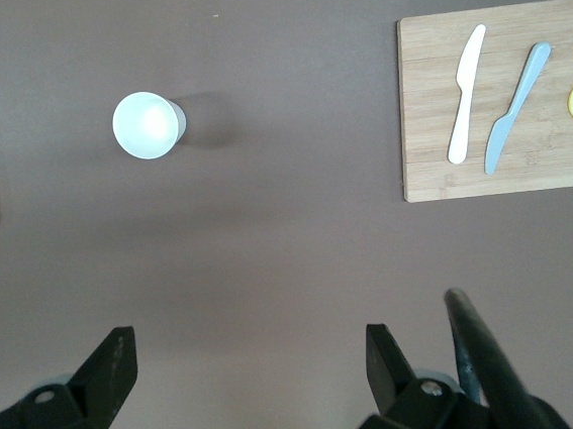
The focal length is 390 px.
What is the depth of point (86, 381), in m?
0.113
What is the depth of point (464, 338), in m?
0.125
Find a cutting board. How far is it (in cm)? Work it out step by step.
Position in the image: (501, 95)
Opposite edges: (492, 9), (510, 191)
Span in the image = sqrt((510 - 492)^2 + (191 - 9)^2) = 183 px
Physical span ≈ 23.6 cm
Depth = focal length * physical span / span in the image = 390 * 23.6 / 183 = 50.3 cm
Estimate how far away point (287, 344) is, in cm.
59.3
